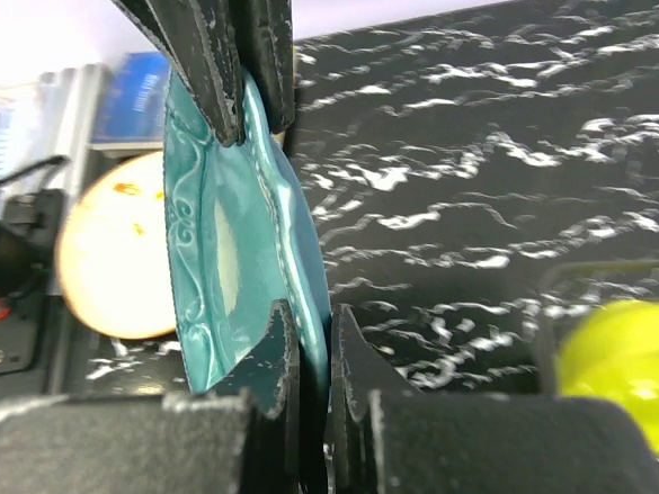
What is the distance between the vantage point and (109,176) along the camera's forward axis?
0.464 m

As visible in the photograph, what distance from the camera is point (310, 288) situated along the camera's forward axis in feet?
0.383

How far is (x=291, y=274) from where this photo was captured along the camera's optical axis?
116 mm

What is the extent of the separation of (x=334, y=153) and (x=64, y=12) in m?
0.379

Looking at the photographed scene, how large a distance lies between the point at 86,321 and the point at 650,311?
16.07 inches

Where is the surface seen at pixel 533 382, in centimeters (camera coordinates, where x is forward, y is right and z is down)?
(33.6, 15.6, 10.4)

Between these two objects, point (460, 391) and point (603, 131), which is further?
point (603, 131)

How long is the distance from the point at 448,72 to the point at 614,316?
1.146 feet

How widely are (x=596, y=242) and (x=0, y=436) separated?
17.23 inches

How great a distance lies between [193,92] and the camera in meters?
0.110

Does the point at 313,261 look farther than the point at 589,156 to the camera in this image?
No

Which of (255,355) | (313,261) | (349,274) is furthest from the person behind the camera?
(349,274)

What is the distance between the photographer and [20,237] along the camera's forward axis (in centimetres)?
40.7

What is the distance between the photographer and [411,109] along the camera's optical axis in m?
0.483

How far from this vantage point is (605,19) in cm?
51.7

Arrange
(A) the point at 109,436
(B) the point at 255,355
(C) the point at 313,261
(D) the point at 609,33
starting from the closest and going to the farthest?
(A) the point at 109,436, (B) the point at 255,355, (C) the point at 313,261, (D) the point at 609,33

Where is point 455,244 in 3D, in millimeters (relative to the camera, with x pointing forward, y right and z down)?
(399, 114, -2)

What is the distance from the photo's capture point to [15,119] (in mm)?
551

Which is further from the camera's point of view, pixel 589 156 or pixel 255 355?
pixel 589 156

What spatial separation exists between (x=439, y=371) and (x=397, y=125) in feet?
0.860

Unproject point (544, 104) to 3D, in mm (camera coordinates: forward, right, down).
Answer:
(466, 226, -150)

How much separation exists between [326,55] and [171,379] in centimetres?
40.8

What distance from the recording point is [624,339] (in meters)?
0.229
